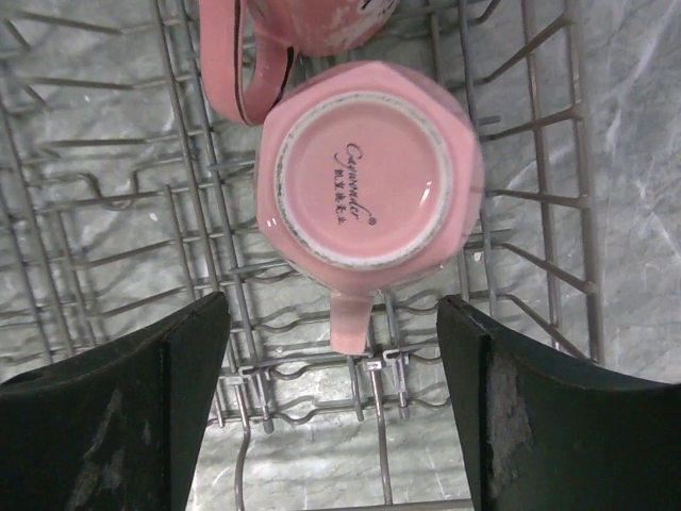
Need depth of the surface at (213,368) from the camera. Round it.
13 cm
Need depth of the surface at (25,278) from the camera. Round it.
26 cm
Need depth of the surface at (584,415) from the camera. Round it.
6 cm
